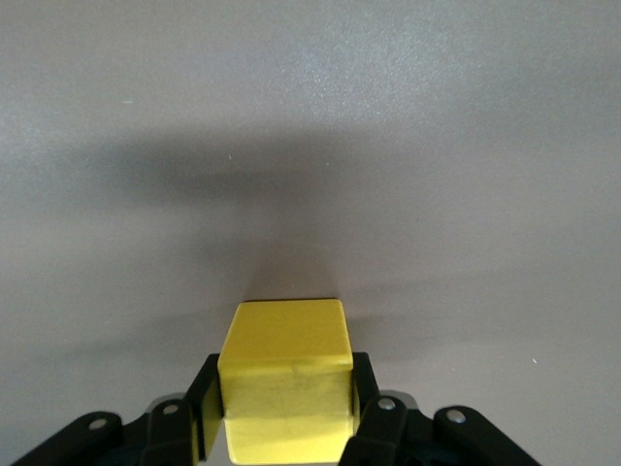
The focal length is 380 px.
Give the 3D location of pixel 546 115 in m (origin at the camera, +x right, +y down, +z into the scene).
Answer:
(0.099, -0.051, 0.157)

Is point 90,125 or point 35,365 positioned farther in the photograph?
point 35,365

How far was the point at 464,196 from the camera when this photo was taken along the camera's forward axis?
6.59 inches

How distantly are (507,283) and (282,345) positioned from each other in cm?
11.3

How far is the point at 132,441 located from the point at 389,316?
0.394 ft

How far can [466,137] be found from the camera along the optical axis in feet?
0.524

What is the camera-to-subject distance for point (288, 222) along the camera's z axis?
0.170 metres

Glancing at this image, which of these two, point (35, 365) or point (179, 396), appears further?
point (35, 365)

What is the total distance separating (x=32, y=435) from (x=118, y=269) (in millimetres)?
114

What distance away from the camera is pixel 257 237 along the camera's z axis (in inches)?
6.76

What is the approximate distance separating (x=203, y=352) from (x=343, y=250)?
0.088 meters

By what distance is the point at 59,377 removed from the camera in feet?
0.628

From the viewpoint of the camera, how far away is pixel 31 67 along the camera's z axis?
0.149 metres

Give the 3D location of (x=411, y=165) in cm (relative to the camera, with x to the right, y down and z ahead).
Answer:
(4.3, -3.0, 16.3)

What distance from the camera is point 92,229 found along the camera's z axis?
6.66 inches

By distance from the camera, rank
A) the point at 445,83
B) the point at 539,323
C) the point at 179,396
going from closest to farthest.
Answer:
the point at 179,396 < the point at 445,83 < the point at 539,323

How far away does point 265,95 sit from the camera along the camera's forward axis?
0.154m
